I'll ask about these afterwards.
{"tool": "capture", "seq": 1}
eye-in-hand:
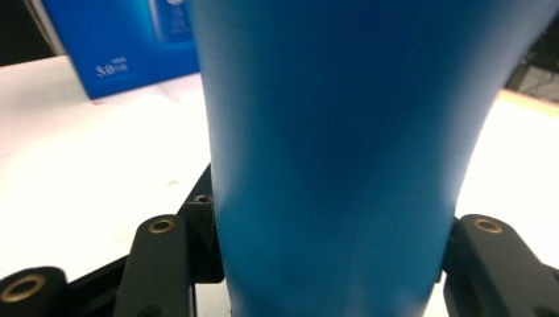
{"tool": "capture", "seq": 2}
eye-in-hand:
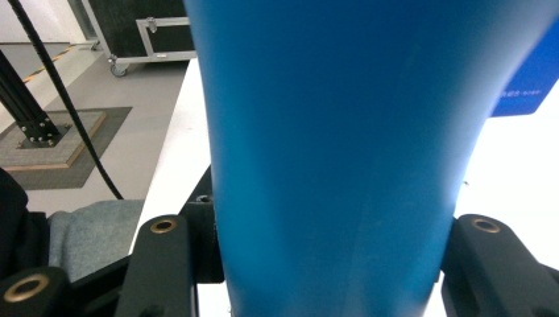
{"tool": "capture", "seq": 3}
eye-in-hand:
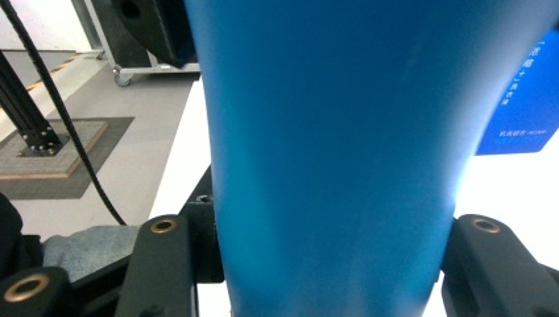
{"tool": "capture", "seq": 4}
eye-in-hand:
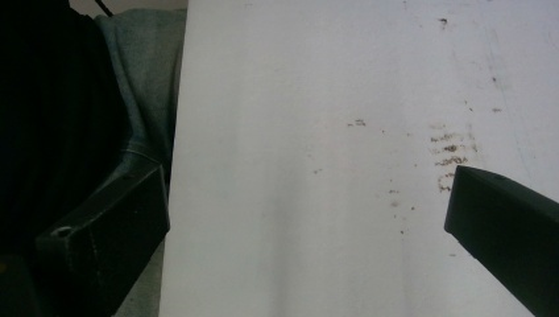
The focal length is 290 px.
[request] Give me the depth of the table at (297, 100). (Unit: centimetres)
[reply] 25.8 centimeters or so.
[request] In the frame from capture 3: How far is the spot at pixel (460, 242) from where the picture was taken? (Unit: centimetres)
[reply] Around 7.0 centimeters.
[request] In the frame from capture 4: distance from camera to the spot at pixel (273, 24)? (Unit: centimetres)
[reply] 28.1 centimeters.
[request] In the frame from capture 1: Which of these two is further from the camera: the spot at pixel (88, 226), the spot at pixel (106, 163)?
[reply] The spot at pixel (106, 163) is farther.
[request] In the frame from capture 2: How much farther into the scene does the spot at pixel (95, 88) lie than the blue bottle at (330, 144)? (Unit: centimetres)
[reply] Approximately 176.3 centimeters.
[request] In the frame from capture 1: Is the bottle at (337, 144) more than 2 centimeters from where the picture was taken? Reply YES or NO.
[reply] YES
